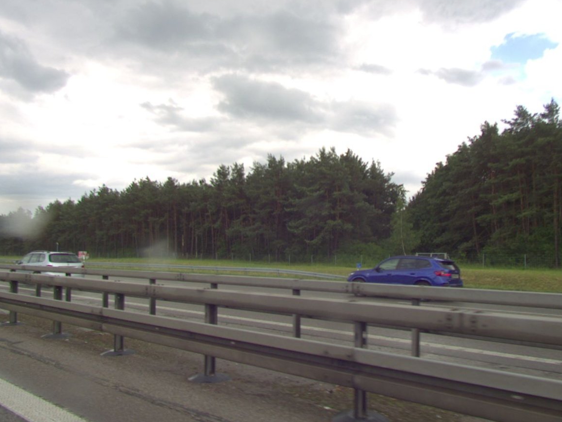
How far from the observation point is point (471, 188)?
56383mm

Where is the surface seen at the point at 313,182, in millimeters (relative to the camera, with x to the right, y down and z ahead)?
(4091, -3346, 60462)

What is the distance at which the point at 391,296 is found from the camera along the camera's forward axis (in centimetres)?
622

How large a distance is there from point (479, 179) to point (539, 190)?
30.0ft

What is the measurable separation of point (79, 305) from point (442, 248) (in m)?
51.2

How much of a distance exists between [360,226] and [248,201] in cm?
2375

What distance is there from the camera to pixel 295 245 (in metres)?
59.4

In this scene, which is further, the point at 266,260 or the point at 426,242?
the point at 266,260

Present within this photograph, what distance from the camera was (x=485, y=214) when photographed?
55.9m

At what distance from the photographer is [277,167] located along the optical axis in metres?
66.6

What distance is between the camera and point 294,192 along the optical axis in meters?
66.3

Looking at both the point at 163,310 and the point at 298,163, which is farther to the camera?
the point at 298,163

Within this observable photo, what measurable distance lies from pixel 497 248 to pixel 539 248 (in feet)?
13.1

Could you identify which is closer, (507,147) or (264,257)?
(507,147)

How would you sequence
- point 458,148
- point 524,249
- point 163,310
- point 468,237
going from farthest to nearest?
point 468,237, point 458,148, point 524,249, point 163,310

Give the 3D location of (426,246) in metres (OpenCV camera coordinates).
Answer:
(17.81, 4.27, 59.01)

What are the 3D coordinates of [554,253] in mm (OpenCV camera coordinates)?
(23596, 3575, 41440)

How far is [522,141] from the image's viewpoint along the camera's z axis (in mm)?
45566

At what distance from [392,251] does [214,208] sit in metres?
26.6

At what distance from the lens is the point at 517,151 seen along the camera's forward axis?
44.4 m

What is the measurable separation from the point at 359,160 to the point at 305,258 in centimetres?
2159

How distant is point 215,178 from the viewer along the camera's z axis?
7613 cm

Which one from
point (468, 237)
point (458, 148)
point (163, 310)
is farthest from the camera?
point (468, 237)
